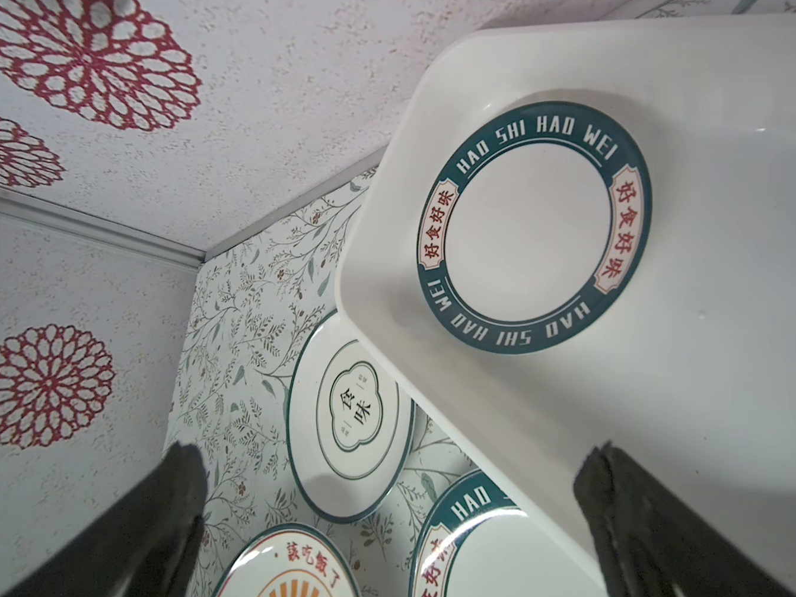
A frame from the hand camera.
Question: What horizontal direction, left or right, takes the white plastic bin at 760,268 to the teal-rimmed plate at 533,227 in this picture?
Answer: left

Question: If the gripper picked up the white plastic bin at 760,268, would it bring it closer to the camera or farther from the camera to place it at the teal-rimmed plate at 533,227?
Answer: farther

